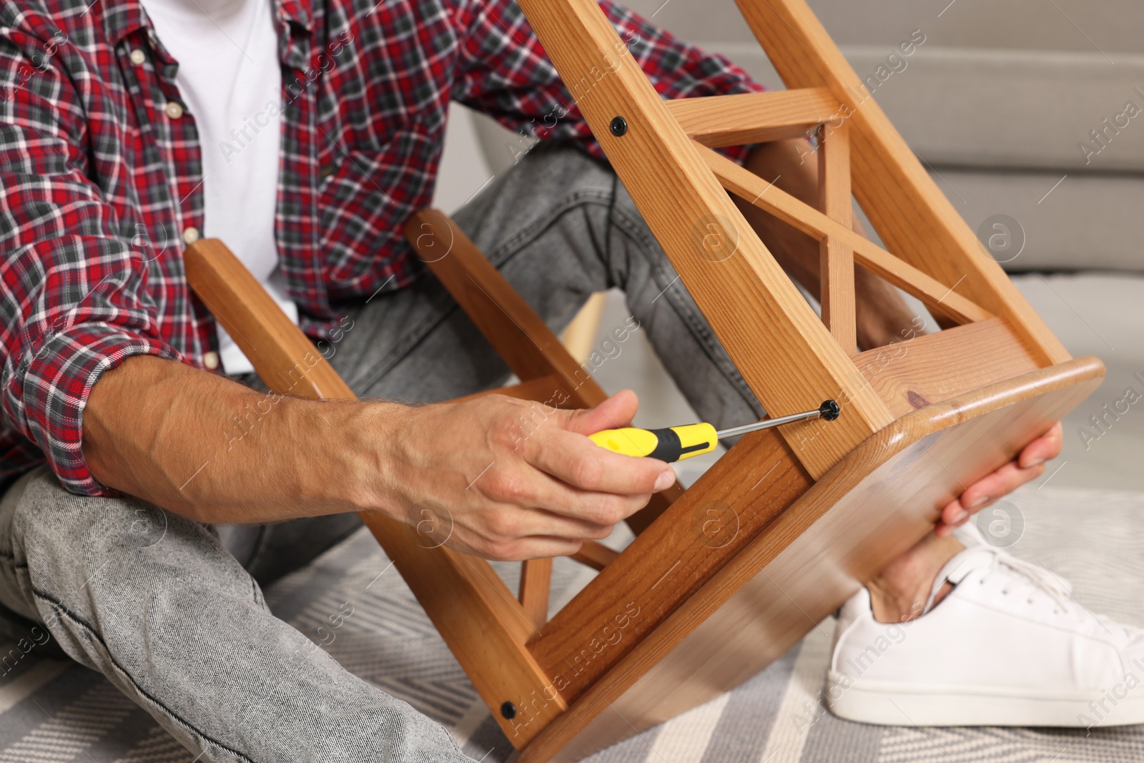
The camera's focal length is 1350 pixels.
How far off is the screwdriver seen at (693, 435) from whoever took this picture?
0.90 m.

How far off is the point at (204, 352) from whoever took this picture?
1.33 m.

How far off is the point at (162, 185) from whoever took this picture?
1.26 m.

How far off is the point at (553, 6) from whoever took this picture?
1.03 m.

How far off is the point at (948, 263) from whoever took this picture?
1.20 m.

